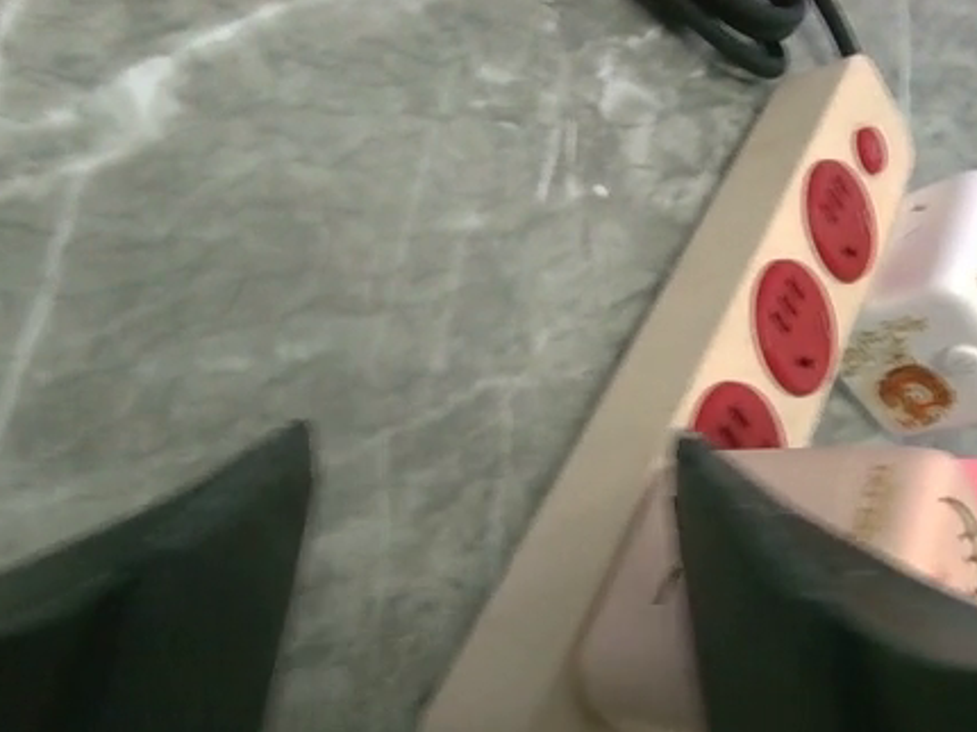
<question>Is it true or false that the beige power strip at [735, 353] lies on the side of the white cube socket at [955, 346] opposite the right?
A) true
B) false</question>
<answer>A</answer>
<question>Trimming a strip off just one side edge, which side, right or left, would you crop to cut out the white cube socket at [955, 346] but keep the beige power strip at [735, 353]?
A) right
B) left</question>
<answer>A</answer>
